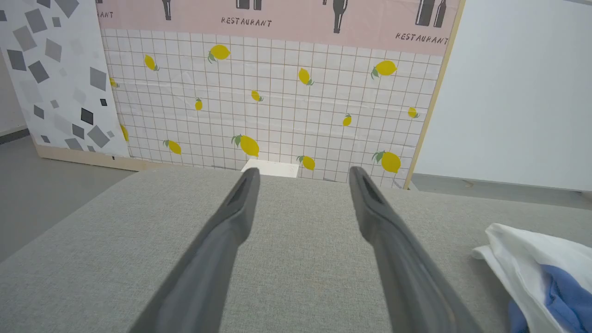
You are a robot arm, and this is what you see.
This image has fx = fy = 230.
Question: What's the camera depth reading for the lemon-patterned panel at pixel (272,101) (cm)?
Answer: around 90.0 cm

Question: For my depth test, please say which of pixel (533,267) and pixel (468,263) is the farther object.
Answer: pixel (468,263)

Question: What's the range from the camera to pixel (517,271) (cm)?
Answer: around 21.8 cm

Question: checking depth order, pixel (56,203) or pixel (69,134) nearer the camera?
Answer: pixel (56,203)

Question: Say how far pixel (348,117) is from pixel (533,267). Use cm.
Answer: around 73.2 cm

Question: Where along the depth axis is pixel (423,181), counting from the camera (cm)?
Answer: around 118.0 cm

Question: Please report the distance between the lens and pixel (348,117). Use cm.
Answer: around 89.6 cm

